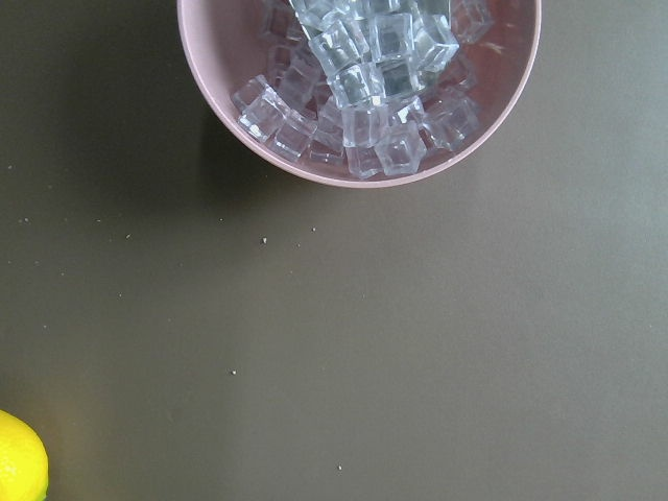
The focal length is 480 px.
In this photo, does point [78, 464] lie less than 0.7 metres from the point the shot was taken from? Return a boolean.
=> True
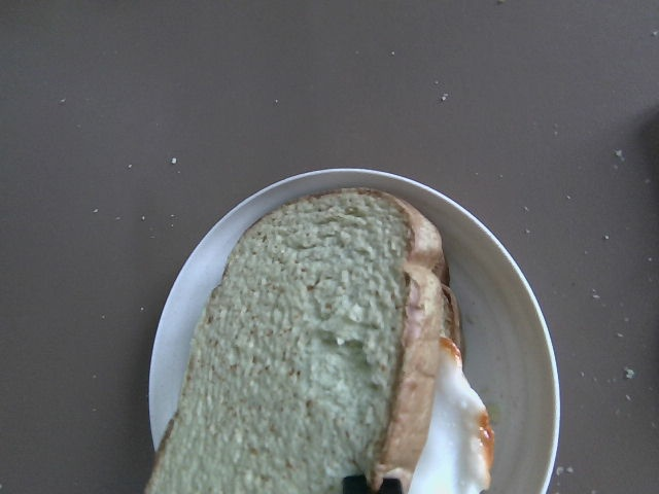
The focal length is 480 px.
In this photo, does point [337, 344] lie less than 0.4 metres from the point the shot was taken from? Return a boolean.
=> True
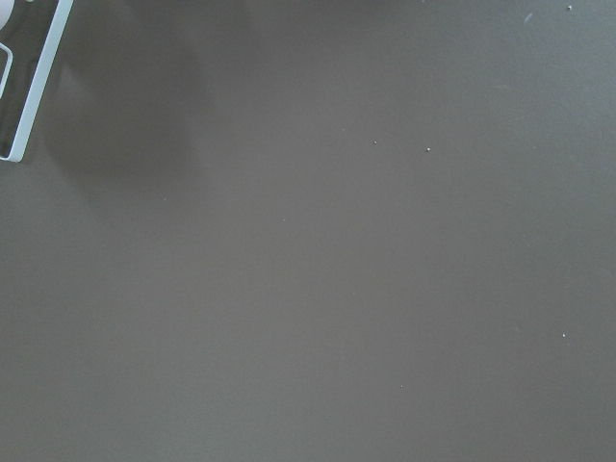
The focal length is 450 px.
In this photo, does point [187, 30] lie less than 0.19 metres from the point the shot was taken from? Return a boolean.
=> False
